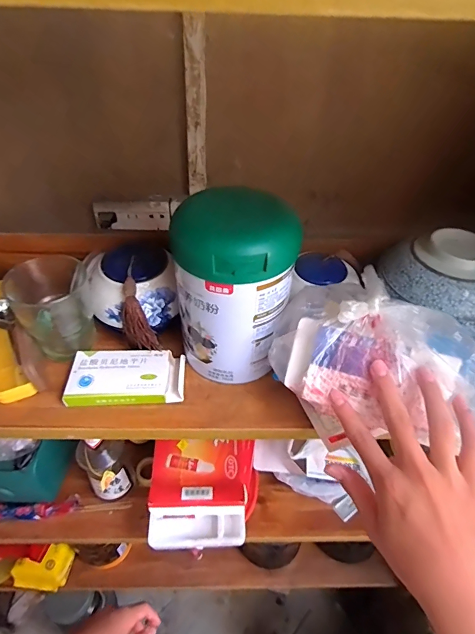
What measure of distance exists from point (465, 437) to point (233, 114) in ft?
1.571

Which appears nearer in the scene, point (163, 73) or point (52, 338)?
point (52, 338)

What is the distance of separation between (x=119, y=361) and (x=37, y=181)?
0.345 m

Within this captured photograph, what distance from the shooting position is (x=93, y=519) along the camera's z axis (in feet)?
2.166

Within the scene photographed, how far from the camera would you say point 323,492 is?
0.666 meters

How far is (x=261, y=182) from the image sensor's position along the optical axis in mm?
584

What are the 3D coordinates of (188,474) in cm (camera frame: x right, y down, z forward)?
(-7.8, 25.1, 61.5)

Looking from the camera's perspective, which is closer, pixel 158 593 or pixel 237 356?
pixel 237 356

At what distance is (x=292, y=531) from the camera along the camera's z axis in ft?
2.174

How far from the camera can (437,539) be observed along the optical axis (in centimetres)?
29.6

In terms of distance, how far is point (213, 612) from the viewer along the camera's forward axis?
1.140 m

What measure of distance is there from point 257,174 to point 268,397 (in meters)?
0.332

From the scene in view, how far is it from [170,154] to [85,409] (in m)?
0.381

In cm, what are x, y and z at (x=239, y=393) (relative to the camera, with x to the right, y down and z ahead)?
(0.2, 8.9, 45.3)

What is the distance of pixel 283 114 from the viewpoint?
536mm

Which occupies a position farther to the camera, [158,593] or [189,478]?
[158,593]

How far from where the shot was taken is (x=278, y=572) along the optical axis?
2.940 feet

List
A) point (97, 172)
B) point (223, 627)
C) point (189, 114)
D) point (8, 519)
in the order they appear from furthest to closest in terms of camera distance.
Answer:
point (223, 627) > point (8, 519) > point (97, 172) > point (189, 114)

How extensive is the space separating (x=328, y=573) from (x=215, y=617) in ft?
1.571

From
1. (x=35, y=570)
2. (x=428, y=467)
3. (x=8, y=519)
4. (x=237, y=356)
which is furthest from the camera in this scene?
(x=35, y=570)

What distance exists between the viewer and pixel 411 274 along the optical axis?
441 mm

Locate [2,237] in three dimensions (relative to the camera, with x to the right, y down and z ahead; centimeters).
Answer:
(-31.5, -10.7, 52.1)

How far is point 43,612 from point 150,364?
1.134 m
